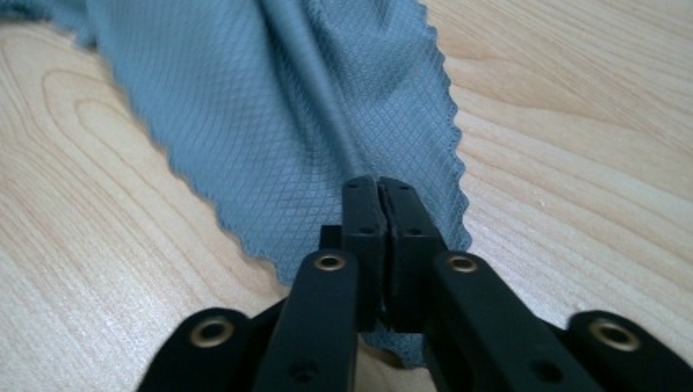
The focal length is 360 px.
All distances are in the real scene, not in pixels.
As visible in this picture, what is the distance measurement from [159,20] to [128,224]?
0.076 metres

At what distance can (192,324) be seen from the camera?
0.060 meters

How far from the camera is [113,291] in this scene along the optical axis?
0.104m

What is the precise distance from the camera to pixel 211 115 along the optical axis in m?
0.114

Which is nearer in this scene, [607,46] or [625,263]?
[625,263]

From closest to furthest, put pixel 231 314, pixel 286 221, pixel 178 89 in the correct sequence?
pixel 231 314, pixel 286 221, pixel 178 89

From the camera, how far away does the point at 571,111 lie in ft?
0.457

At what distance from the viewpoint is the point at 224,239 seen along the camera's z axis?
109mm

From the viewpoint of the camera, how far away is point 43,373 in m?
0.094

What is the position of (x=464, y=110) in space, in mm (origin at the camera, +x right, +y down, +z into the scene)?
(46, -34, 136)

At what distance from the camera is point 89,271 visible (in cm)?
10.6

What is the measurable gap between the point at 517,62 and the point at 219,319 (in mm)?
151

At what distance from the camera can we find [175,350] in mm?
54

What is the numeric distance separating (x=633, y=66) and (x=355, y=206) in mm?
151

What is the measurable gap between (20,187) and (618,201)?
20.3cm

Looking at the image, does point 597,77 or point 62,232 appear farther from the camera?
point 597,77

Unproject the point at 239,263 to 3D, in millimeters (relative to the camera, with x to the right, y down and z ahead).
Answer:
(-32, 20, 108)

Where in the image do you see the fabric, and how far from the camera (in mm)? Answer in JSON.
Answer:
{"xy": [268, 106], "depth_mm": 112}
